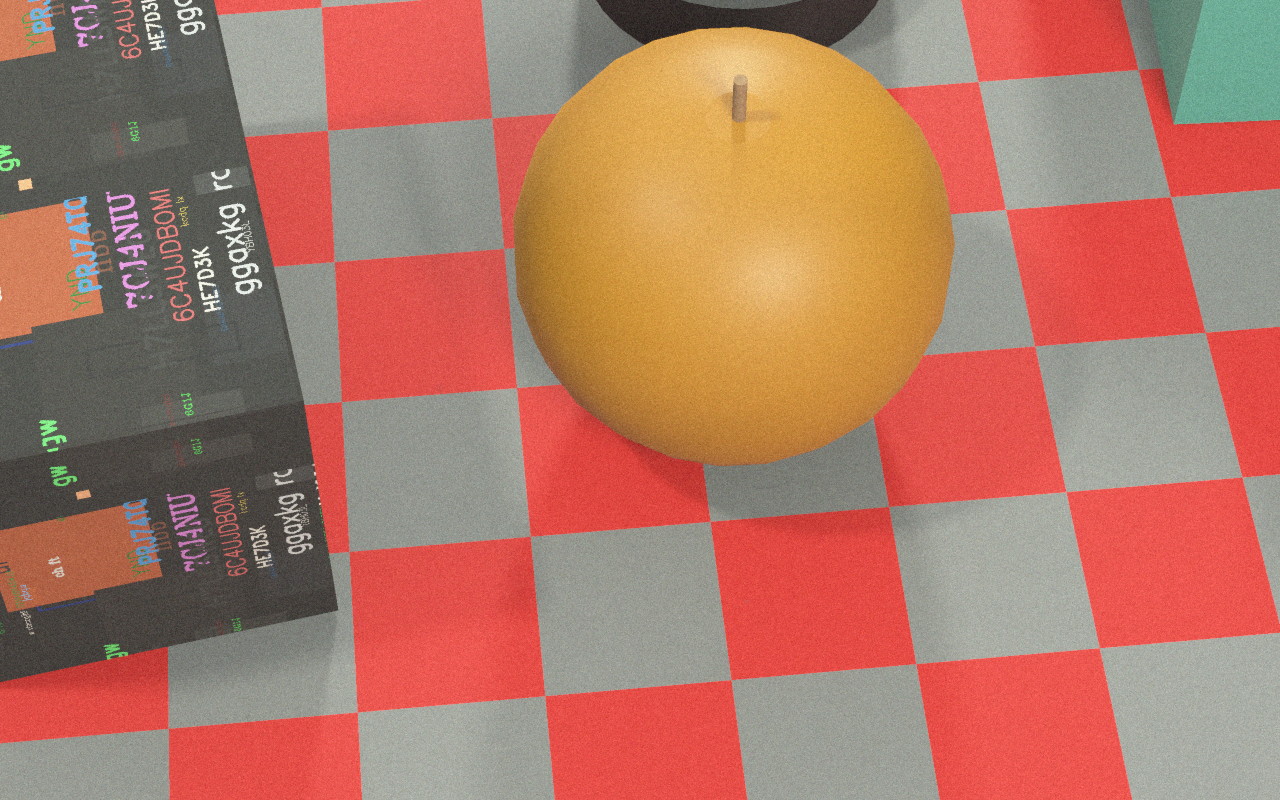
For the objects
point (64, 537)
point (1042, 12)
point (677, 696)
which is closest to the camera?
point (64, 537)

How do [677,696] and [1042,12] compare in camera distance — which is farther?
[1042,12]

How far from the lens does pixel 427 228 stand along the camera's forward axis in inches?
23.58

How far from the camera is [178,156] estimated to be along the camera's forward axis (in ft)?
1.698

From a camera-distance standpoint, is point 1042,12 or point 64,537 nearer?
point 64,537

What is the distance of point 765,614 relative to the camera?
0.548 metres

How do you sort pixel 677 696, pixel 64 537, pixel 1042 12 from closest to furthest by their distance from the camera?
pixel 64 537, pixel 677 696, pixel 1042 12

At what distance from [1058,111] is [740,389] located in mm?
135

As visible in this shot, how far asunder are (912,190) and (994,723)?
0.099 m

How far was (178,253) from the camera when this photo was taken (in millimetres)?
506

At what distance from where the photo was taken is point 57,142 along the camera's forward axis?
51.9 cm

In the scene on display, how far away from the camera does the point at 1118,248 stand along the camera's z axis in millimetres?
597

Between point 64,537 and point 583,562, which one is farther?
point 583,562

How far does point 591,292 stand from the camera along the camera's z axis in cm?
51.9

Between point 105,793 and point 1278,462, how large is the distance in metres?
0.232

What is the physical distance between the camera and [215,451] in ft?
1.625

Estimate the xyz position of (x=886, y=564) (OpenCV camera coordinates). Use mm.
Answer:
(47, 31, 554)

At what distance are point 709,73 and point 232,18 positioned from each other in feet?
0.485

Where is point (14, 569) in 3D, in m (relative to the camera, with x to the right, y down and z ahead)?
(-0.109, 0.030, 0.509)

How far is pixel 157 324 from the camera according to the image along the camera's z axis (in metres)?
0.497

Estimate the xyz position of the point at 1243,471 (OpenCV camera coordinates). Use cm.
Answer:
(11.7, 1.4, 56.6)

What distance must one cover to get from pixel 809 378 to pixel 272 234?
0.135 m

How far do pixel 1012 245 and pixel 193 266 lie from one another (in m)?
0.179
